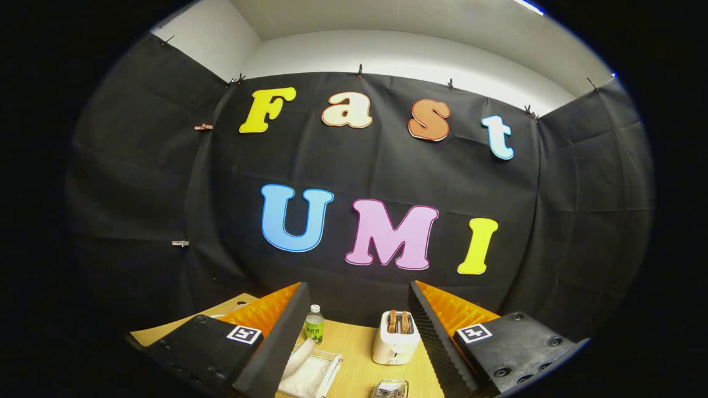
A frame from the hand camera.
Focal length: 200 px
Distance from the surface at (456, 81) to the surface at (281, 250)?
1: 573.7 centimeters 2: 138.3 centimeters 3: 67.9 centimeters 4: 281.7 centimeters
2
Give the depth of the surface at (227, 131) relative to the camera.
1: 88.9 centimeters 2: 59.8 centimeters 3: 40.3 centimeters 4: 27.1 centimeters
1
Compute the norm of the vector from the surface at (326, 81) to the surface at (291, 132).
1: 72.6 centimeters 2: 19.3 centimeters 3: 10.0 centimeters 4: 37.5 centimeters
4
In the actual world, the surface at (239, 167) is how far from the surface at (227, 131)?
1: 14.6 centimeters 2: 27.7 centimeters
2
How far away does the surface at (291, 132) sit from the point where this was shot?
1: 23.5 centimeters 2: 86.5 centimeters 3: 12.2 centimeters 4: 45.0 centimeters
2
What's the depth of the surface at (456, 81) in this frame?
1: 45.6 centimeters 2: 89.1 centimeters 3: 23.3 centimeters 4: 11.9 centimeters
2
